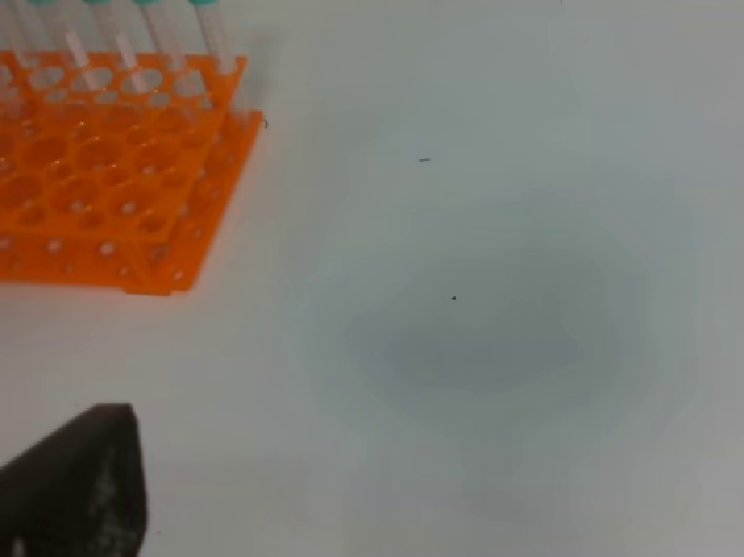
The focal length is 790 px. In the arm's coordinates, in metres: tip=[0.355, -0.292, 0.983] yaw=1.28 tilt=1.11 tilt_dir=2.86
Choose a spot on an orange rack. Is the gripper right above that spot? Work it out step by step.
Orange rack: pixel (119, 178)
Going straight down, the gripper lands: below the picture
Offset right in the picture ≈ -0.189 m
Offset up in the picture ≈ 0.296 m
Picture right, in the arm's axes = (cos(yaw), sin(yaw)) = (cos(1.28), sin(1.28)) = (0.287, 0.958)
Picture up, in the arm's axes = (-sin(yaw), cos(yaw)) = (-0.958, 0.287)
Move = offset right * picture right + offset up * picture up = -0.189 * (0.287, 0.958) + 0.296 * (-0.958, 0.287) = (-0.338, -0.096) m
New position = tip + move = (0.355, -0.292) + (-0.338, -0.096) = (0.017, -0.388) m
Distance to move = sqrt((-0.338)^2 + (-0.096)^2) = 0.351 m
Lined up (within 0.02 m)? 0.351 >= 0.02, so no
